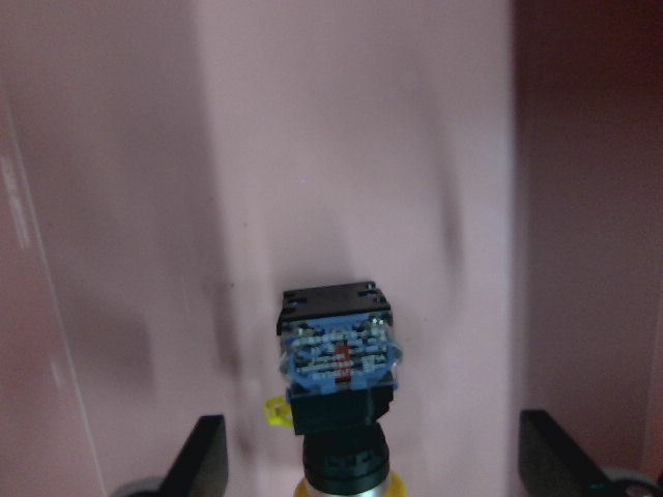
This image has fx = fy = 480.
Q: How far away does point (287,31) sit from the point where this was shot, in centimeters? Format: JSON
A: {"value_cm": 14.2}
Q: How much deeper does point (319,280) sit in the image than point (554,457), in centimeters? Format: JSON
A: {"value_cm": 4.2}
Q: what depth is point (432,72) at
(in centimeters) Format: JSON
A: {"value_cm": 14.9}
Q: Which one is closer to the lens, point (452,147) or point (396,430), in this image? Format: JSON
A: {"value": "point (452,147)"}
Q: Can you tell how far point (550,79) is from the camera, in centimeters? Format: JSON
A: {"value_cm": 15.3}
